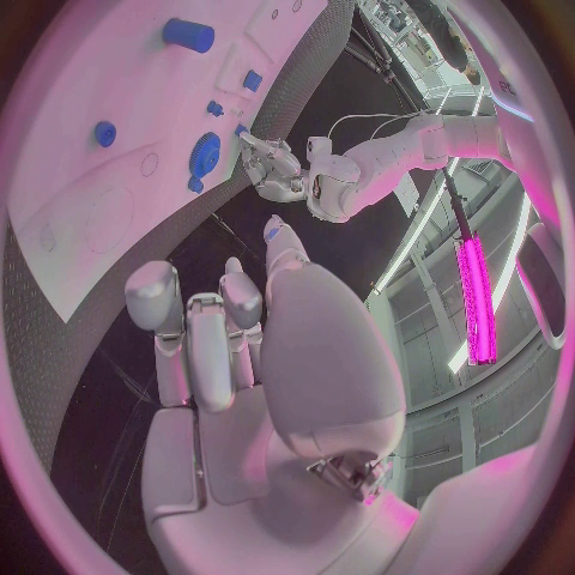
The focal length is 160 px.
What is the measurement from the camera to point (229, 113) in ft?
0.627

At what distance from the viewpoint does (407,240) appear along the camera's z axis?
2024mm

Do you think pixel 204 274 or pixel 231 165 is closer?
pixel 231 165

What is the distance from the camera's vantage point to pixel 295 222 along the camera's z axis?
40.23 inches

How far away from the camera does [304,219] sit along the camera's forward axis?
1026mm

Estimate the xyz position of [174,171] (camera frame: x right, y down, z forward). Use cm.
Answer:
(-14.5, -12.4, 16.7)

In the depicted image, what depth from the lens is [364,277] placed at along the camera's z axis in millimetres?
1166

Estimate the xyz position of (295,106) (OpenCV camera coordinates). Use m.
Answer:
(0.044, -0.492, 0.415)

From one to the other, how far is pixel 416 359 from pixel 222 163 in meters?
3.187

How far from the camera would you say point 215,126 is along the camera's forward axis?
184 mm

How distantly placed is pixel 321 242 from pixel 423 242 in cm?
307.4

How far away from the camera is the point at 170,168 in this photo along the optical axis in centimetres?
15.6

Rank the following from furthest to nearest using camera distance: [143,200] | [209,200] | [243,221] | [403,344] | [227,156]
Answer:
1. [403,344]
2. [243,221]
3. [209,200]
4. [227,156]
5. [143,200]

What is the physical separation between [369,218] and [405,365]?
7.610 feet

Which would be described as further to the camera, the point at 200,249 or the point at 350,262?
the point at 350,262

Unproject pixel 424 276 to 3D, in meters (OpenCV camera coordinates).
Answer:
(2.301, -0.145, 2.012)

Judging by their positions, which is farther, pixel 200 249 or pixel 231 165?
pixel 200 249

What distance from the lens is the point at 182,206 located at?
0.798 feet

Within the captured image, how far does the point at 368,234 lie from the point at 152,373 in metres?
1.437

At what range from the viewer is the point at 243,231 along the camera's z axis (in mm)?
987

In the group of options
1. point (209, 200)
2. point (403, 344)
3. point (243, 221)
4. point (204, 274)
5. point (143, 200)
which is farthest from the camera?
point (403, 344)

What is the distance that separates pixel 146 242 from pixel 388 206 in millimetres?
1345

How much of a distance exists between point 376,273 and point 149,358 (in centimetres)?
150.9
